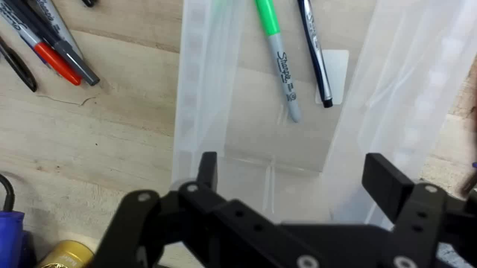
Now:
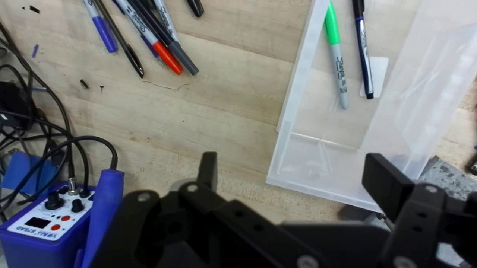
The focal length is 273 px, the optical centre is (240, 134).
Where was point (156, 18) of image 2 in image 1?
[34, 11]
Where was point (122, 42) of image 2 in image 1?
[0, 46]
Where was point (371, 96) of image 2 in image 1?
[329, 104]
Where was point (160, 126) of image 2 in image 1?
[69, 151]
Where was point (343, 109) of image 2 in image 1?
[294, 122]
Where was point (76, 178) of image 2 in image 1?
out of view
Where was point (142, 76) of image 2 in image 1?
[34, 88]
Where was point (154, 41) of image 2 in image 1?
[35, 41]
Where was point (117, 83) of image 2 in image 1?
[7, 99]
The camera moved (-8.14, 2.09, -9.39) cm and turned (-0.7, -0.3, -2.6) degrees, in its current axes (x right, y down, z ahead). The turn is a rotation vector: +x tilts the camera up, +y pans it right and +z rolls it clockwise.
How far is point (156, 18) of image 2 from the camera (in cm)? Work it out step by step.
In image 1: (34, 11)
Lens distortion: small
Corrected for the turn = (34, 11) rotated by (0.7, 0.3, 2.6) degrees = (41, -2)
Shift in x = 41 - 156 = -115 px
Pixels from centre = 41 - 240 = -199 px
Depth = (focal length * move right - pixels from centre * move ahead) / shift = (273 * (-8.14) - (-199) * (-9.39)) / (-115) = (-2222.22 - 1868.61) / (-115) = -4090.83 / (-115) = 35.6 cm
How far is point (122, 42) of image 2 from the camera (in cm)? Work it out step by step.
In image 1: (0, 46)
Lens distortion: small
Corrected for the turn = (0, 46) rotated by (0.7, 0.3, 2.6) degrees = (6, 32)
Shift in x = 6 - 122 = -116 px
Pixels from centre = 6 - 240 = -234 px
Depth = (focal length * move right - pixels from centre * move ahead) / shift = (273 * (-8.14) - (-234) * (-9.39)) / (-116) = (-2222.22 - 2197.26) / (-116) = -4419.48 / (-116) = 38.1 cm
